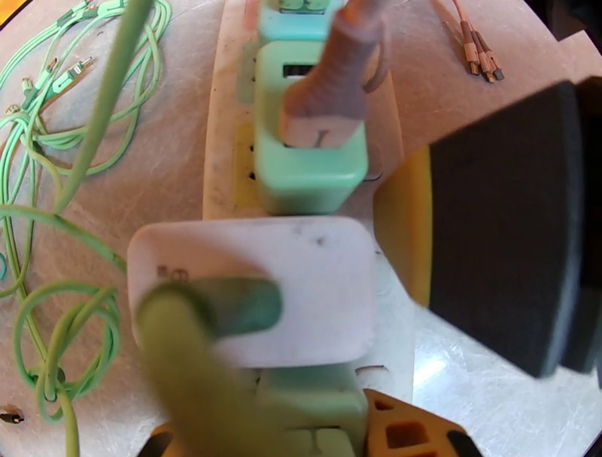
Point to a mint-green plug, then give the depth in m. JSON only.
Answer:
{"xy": [312, 399], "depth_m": 0.058}

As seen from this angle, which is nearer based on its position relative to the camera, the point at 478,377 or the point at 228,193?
the point at 228,193

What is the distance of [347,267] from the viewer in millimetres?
64

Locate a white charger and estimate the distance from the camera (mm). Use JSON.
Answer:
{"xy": [328, 301], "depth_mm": 61}

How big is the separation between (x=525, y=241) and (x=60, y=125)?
223mm

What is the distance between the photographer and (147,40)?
0.15 metres

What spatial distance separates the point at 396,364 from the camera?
10.4cm

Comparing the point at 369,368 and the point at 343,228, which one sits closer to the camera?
the point at 343,228

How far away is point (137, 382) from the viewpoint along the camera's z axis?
5.04 inches

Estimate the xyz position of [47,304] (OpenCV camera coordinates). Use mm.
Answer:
(-143, 35, 127)

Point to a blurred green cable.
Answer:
(188, 361)

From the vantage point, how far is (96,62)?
0.14m

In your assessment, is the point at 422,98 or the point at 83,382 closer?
the point at 83,382

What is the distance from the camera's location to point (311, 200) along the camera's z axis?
74 millimetres

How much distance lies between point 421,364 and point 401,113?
12.8 cm

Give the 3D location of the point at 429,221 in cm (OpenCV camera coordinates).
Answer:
(2.7, -0.4, 6.5)

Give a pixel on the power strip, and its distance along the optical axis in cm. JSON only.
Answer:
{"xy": [224, 91], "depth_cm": 11.0}

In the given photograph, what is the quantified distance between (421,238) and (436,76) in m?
0.14

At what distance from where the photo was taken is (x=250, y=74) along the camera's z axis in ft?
0.36

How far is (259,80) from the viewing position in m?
0.07
